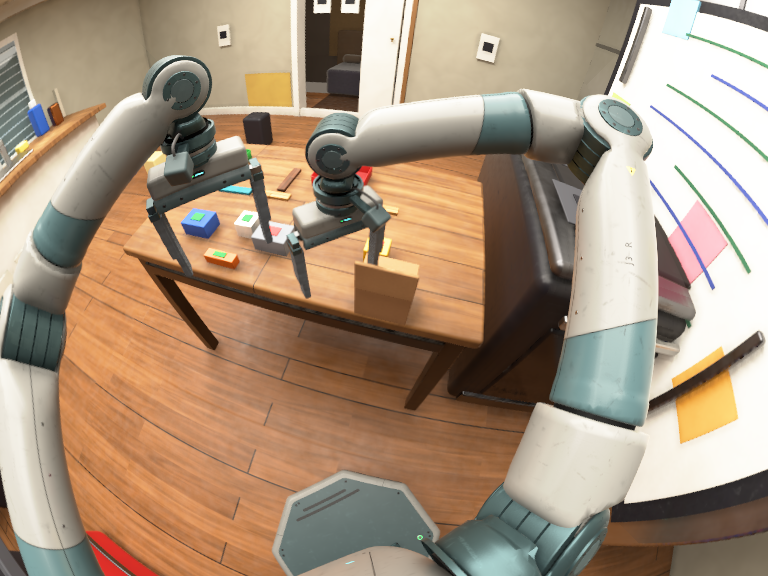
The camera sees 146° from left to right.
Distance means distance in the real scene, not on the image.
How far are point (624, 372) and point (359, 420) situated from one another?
1240 mm

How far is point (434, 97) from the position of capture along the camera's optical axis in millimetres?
2733

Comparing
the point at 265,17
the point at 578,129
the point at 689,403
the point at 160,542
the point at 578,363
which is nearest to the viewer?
the point at 578,363

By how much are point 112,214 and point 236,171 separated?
2892 millimetres

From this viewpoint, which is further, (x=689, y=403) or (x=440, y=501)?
(x=440, y=501)

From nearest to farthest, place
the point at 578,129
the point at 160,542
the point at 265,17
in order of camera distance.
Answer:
the point at 578,129 < the point at 160,542 < the point at 265,17

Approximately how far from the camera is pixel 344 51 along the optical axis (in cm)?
352.8

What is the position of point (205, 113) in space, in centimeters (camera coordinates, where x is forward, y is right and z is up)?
(319.7, -250.2, 244.6)

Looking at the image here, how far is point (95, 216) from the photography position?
0.667ft

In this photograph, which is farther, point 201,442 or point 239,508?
point 201,442

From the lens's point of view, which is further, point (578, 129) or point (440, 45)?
point (440, 45)

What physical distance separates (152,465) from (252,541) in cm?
60.3

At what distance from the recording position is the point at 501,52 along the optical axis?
2151 mm

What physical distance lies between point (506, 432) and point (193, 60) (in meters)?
1.608

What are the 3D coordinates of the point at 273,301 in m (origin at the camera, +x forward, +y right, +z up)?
(0.760, -0.293, -0.036)

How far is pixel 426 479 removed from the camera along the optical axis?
3.651 ft

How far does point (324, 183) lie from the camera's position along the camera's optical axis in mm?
350

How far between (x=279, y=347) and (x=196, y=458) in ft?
2.315

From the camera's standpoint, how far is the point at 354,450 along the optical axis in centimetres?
117.0

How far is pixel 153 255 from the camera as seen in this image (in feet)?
2.383

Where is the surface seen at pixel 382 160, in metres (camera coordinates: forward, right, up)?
(0.323, -0.002, 0.146)

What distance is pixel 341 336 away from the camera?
1500 mm

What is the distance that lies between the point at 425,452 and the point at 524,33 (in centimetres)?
344.6
